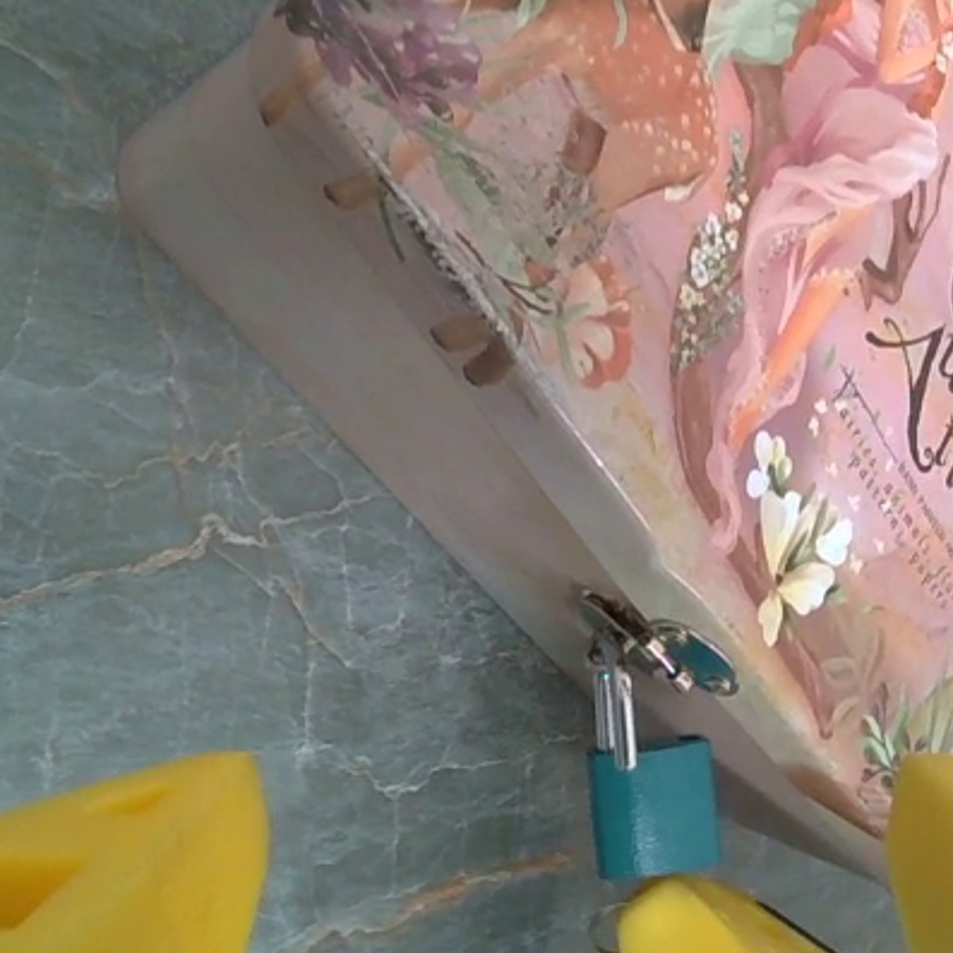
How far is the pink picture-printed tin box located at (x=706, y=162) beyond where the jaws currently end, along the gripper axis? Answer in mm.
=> 89 millimetres.
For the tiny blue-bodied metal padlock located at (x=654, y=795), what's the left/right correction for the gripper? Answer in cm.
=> 1.5 centimetres to the right.
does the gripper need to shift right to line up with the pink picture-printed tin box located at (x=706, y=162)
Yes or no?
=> Yes.
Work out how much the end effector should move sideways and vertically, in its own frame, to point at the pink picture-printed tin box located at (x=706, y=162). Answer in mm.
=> 21 millimetres to the right and 48 millimetres up.
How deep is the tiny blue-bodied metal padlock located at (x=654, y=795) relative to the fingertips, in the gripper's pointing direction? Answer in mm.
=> 66 millimetres.
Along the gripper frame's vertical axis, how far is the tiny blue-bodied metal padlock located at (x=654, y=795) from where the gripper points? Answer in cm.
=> 6.8 centimetres down.
